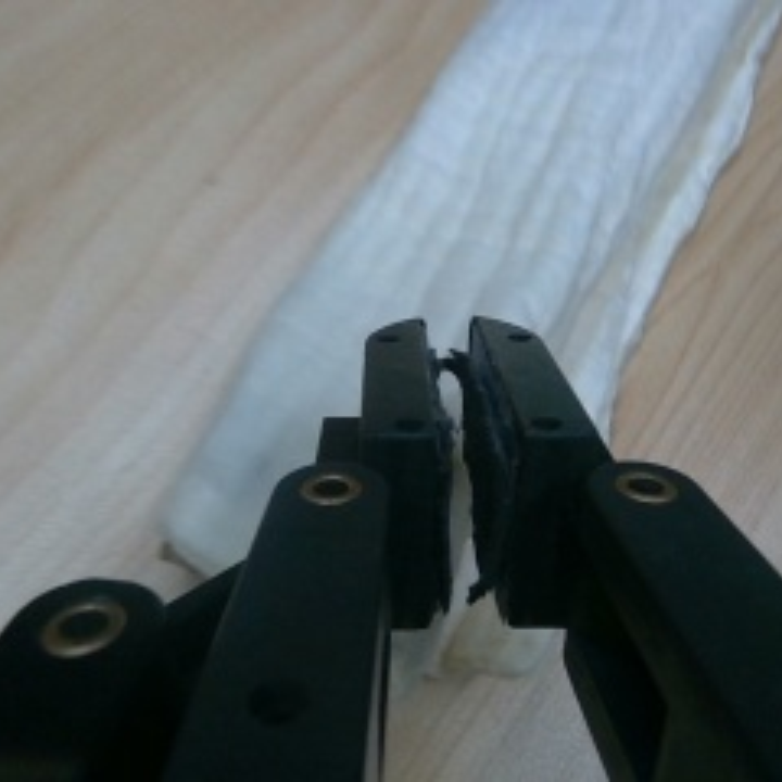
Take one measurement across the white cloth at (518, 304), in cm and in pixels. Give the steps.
Real span ≈ 7.6 cm
Endpoints: (361, 192), (616, 374)
Span in the image = √((616 - 361)² + (374 - 192)²) = 313 px
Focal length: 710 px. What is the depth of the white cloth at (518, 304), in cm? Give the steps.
Depth = focal length · real span / span in the image = 710 · 7.6 / 313 = 17.2 cm
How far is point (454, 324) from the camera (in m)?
0.16
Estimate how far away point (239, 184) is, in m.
0.18
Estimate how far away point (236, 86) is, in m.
0.19
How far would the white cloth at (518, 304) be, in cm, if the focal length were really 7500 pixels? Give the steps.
Depth = focal length · real span / span in the image = 7500 · 7.6 / 313 = 182.1 cm
